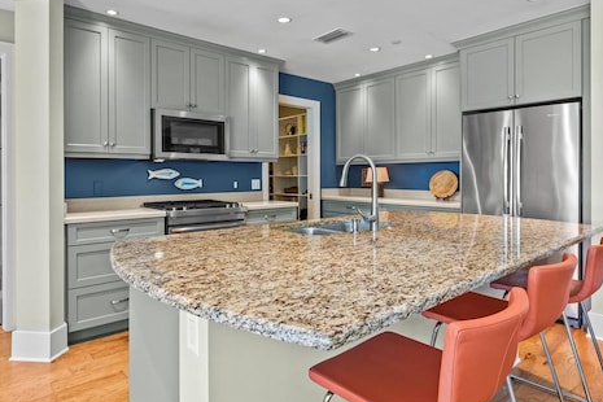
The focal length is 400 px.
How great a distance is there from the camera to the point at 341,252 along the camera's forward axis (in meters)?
1.43

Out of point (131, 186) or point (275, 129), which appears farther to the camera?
point (275, 129)

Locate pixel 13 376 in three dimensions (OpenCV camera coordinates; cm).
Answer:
(-171, 104, 229)

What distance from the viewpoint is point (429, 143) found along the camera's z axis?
4392 mm

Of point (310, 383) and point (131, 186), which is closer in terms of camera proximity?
point (310, 383)

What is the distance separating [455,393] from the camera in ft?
2.77

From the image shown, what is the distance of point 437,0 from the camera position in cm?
287

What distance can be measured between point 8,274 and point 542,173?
4195 millimetres

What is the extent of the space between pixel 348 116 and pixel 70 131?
339 cm

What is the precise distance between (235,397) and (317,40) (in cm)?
331

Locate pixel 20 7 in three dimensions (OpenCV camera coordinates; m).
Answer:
(-1.84, -1.26, 2.36)

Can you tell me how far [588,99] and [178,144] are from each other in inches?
129

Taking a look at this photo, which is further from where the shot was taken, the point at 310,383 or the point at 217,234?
the point at 217,234

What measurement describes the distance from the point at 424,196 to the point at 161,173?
3002mm

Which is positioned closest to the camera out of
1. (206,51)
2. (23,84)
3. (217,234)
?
(217,234)

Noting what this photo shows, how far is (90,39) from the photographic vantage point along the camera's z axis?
2.91 m

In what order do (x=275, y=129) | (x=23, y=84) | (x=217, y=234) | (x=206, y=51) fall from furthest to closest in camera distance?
(x=275, y=129), (x=206, y=51), (x=23, y=84), (x=217, y=234)

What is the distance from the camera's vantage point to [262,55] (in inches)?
161

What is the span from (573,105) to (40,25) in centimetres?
386

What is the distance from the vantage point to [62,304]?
2634 millimetres

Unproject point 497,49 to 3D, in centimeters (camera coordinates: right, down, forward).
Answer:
(170, -133, 352)

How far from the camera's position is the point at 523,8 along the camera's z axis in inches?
120

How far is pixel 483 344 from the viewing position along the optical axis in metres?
0.85
